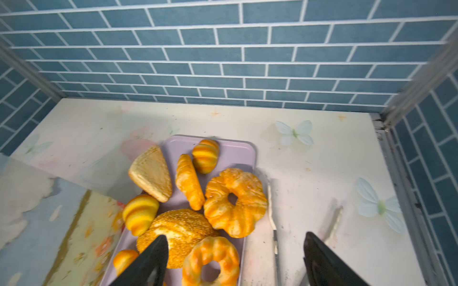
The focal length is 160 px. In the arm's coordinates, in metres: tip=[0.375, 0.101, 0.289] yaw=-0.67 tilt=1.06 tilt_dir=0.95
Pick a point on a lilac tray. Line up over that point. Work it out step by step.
Lilac tray: pixel (237, 152)
Where the gripper would land: (245, 259)
Gap right in the picture: about -0.008 m
Gap up in the picture: about 0.234 m
Picture right, in the arm's axes = (cos(yaw), sin(yaw)) = (cos(-0.67), sin(-0.67)) = (0.784, -0.621)
Picture up, in the arm's axes = (-sin(yaw), cos(yaw)) = (0.621, 0.784)
Move = gap right * picture right + gap up * picture up = -0.008 * (0.784, -0.621) + 0.234 * (0.621, 0.784) = (0.139, 0.188) m
Goal = tip + move = (0.375, 0.101) + (0.139, 0.188) = (0.514, 0.289) m
Distance to move = sqrt(0.139^2 + 0.188^2) = 0.234 m
Lined up before the move (within 0.02 m)? 0.234 >= 0.02, so no
